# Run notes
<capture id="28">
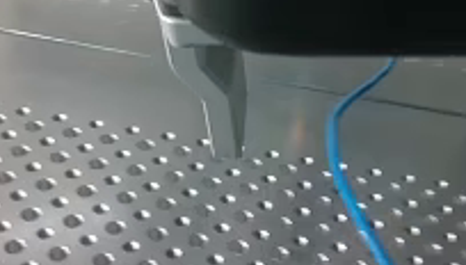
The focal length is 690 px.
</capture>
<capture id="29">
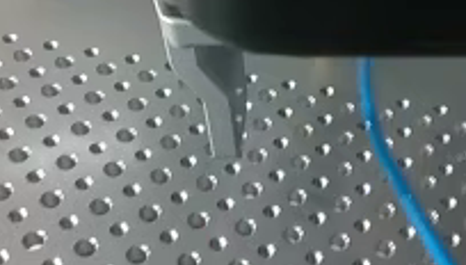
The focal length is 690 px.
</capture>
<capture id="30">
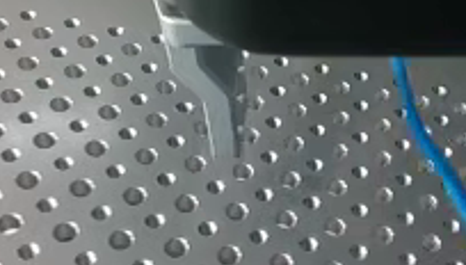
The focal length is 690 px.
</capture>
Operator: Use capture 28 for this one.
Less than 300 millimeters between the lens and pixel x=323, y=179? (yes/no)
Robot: no
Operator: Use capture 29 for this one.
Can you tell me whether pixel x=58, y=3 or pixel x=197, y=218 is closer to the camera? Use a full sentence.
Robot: In the depth comparison of pixel x=58, y=3 and pixel x=197, y=218, the closer one is pixel x=197, y=218.
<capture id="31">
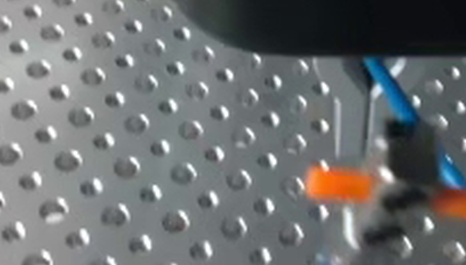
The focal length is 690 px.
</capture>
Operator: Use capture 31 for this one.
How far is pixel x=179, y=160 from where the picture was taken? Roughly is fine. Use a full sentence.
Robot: Pixel x=179, y=160 lies at roughly 259 millimeters from the camera.
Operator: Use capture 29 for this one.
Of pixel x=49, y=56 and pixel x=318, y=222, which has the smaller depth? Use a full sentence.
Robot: Between pixel x=49, y=56 and pixel x=318, y=222, the lens is nearest to pixel x=318, y=222.
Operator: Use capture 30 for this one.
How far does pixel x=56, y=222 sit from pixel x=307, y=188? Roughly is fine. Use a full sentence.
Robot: A string stretched from pixel x=307, y=188 to pixel x=56, y=222 would measure 98 millimeters.
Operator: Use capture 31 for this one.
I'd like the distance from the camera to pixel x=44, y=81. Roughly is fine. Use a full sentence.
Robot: In camera coordinates, pixel x=44, y=81 has a depth of 274 millimeters.
